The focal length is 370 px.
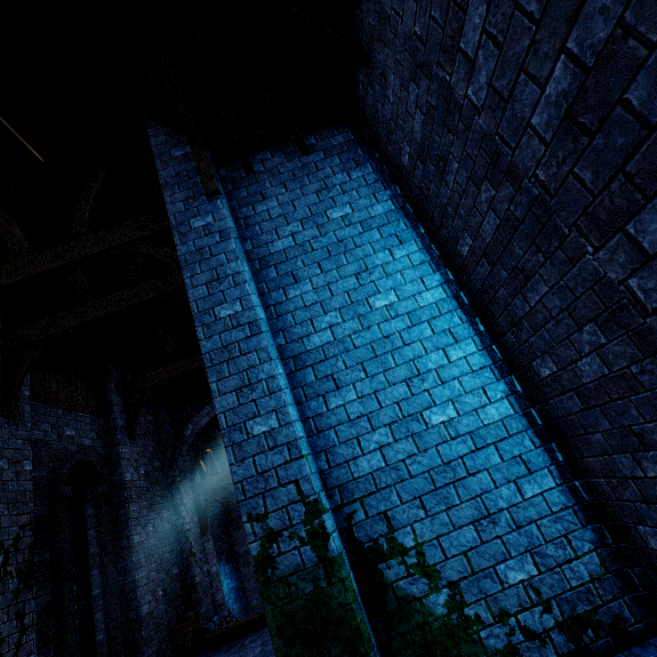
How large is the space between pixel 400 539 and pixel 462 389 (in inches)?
67.2

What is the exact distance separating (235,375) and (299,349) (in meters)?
0.84

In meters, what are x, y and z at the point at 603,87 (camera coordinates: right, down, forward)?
(1.17, -1.03, 1.55)

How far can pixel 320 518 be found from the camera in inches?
140

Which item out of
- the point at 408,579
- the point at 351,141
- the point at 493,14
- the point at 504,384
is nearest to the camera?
the point at 493,14

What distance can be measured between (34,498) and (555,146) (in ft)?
31.1

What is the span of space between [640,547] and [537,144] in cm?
354

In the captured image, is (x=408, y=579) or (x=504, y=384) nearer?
(x=408, y=579)

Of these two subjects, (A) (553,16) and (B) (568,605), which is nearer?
(A) (553,16)

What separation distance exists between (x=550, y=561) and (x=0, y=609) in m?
7.47

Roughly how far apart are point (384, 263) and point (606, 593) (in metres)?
4.03

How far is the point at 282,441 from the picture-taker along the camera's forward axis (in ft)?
12.7

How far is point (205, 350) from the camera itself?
14.2 feet

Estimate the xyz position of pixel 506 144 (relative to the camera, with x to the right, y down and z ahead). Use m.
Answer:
(1.09, -1.12, 2.23)

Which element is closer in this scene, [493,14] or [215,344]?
[493,14]

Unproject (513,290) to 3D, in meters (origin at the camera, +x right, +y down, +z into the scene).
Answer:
(1.82, -0.37, 3.61)

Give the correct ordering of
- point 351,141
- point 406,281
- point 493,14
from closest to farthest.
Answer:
point 493,14, point 406,281, point 351,141

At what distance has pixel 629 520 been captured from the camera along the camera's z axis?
10.7 ft

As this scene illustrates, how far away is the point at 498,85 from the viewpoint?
2.11m

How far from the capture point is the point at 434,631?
3397 mm

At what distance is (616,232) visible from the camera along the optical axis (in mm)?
1755

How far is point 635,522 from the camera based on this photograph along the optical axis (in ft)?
10.4

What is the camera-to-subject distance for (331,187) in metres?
5.48
